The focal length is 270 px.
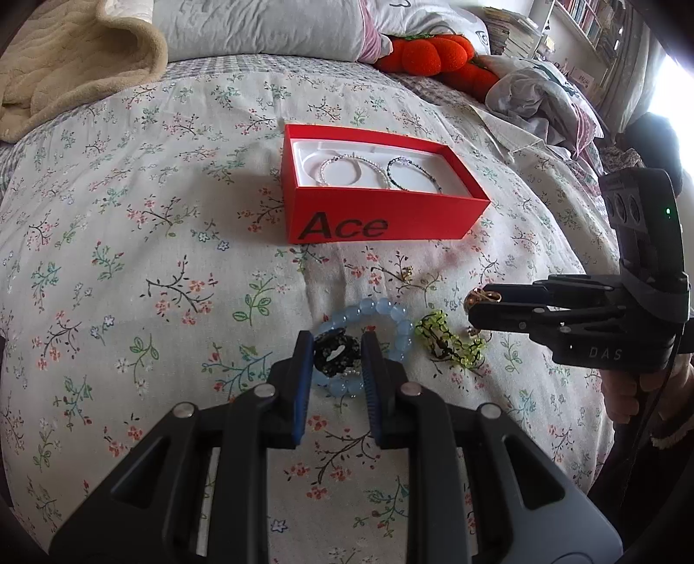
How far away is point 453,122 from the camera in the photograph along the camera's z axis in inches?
18.26

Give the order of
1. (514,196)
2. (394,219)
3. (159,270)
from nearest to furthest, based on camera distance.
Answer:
(159,270)
(394,219)
(514,196)

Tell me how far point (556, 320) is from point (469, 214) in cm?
14.0

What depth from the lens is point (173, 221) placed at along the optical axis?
191 mm

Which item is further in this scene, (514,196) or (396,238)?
(514,196)

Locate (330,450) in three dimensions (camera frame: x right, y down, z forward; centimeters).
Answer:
(-0.3, 10.4, 13.1)

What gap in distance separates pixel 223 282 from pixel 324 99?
0.347 metres

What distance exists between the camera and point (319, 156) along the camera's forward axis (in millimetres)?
218

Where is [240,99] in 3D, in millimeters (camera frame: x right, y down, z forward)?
(-140, -257, 317)

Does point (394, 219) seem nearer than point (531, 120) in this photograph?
Yes

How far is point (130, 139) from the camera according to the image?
0.893 ft

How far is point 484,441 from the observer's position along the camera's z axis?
0.052 metres

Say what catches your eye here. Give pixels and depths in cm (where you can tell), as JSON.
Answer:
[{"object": "pale-blue bead bracelet", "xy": [396, 315]}, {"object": "black beaded ornament", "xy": [336, 357], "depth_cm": 12.8}]

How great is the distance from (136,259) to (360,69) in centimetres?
66.3

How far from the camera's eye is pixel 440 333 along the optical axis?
17.6cm

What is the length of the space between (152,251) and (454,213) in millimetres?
253

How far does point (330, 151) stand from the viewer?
0.226m

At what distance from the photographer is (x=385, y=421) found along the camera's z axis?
0.068 metres
